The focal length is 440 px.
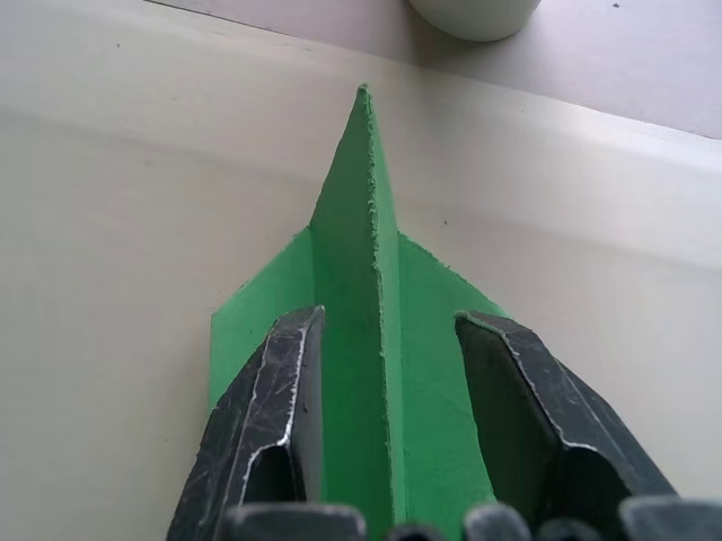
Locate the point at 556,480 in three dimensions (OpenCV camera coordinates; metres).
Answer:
(0.027, 0.029, 0.060)

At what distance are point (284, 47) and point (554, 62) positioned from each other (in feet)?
0.449

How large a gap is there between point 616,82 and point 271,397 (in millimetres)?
249

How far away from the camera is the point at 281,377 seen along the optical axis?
6.8 centimetres

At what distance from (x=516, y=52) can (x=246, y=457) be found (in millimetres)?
233

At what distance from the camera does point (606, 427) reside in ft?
0.202

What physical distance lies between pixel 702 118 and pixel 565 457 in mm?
253

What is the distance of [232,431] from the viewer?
0.061 meters

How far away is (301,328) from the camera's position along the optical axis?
79mm

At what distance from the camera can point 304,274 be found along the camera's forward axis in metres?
0.142

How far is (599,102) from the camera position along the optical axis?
0.224 metres

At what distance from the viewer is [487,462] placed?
81mm

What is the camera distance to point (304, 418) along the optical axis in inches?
2.58

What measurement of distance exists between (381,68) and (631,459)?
0.191 meters

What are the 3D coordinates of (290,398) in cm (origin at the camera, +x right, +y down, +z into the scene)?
(-1.0, 1.9, 6.4)

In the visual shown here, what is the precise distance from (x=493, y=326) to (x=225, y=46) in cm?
18.0

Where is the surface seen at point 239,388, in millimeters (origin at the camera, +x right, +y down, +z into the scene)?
(-19, 18, 67)

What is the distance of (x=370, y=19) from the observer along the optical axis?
21.3 cm
